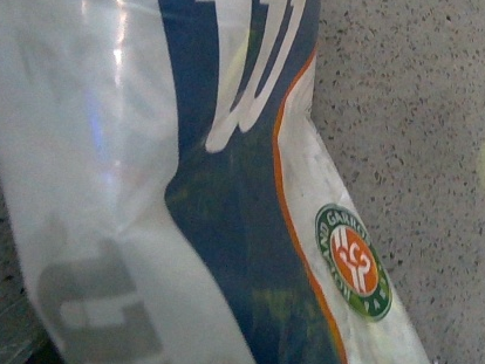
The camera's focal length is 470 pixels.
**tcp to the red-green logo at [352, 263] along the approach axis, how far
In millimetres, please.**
9

